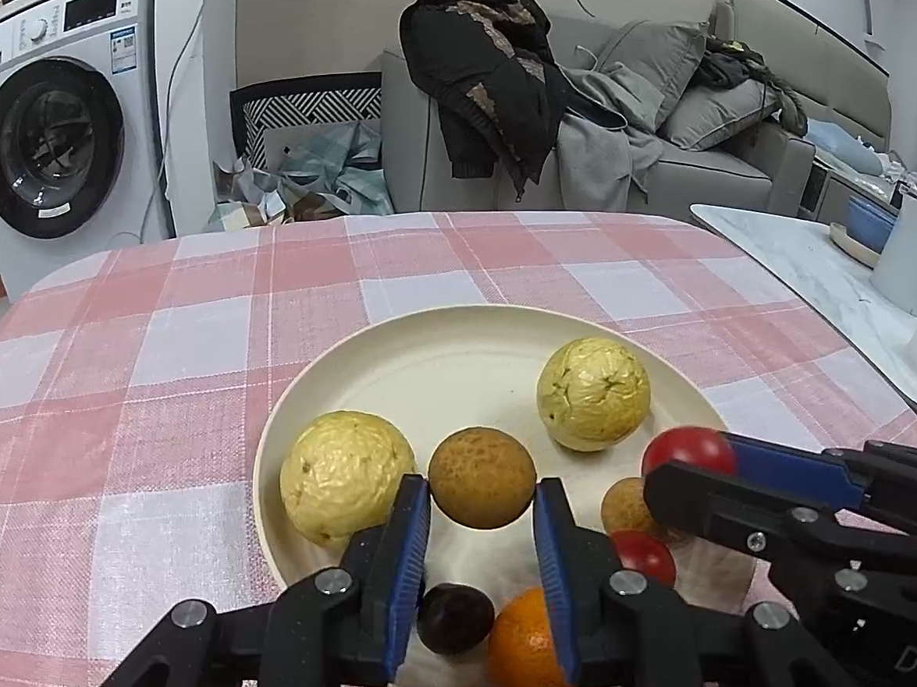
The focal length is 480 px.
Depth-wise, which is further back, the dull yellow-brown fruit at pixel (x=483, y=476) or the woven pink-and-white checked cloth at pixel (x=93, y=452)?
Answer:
The woven pink-and-white checked cloth.
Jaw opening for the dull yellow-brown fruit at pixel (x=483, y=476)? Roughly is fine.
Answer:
3 cm.
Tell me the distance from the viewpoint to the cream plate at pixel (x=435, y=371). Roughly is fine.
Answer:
24 cm.
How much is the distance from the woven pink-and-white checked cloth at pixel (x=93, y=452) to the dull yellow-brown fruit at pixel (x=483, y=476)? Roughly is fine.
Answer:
20 cm.
